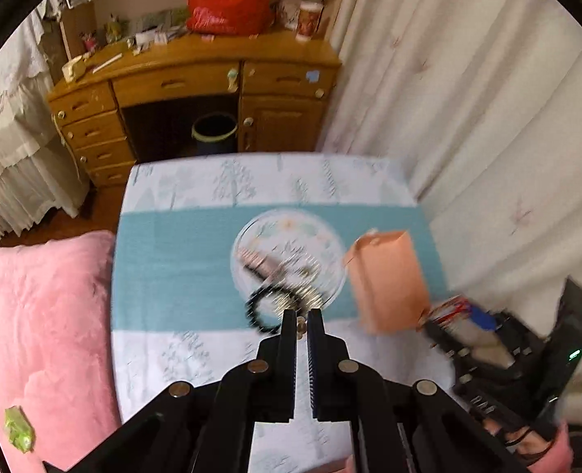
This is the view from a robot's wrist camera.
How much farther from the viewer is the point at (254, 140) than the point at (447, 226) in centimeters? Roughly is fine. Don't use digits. Fifty-nine centimetres
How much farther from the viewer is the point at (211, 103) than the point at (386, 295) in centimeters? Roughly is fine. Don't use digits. Fifty-four centimetres
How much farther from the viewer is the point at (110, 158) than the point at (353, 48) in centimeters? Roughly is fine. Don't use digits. Twenty-six centimetres
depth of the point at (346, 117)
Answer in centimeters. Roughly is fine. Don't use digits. Seventy-nine centimetres
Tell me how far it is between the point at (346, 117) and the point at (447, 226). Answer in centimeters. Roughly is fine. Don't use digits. Fifty-three centimetres
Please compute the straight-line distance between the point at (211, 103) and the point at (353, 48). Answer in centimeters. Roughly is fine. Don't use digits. Sixty-four centimetres
